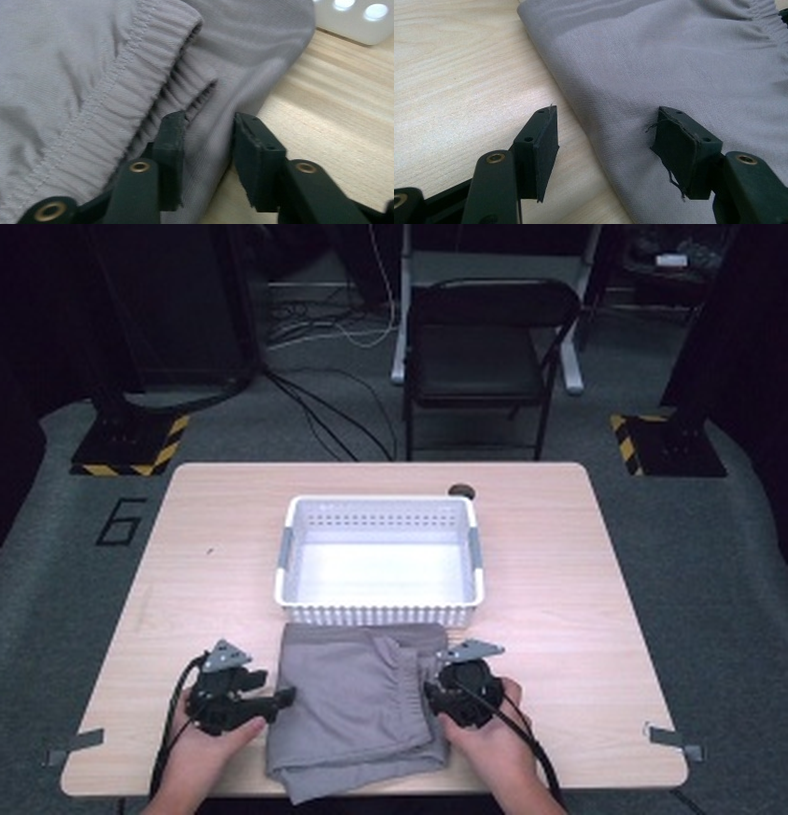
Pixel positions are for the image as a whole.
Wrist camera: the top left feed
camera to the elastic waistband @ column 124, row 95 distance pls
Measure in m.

0.098 m

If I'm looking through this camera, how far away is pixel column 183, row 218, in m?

0.084 m

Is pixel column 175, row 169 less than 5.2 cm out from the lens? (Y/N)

N

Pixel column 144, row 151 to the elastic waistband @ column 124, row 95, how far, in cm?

2.7 cm

